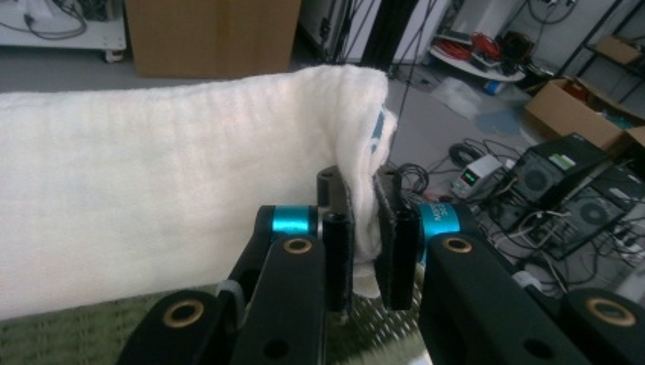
Between point column 119, row 209 and point column 487, row 193, the one that comes first in depth is point column 119, row 209.
Seen from the camera, point column 548, row 186 lies at a depth of 1.2 meters.
Point column 575, row 154 is at a depth of 1.3 meters.
Seen from the camera, point column 148, row 20 lies at a depth of 1.4 meters.
In this photo, of point column 276, row 181 and point column 38, row 85, the more distant one is point column 38, row 85.
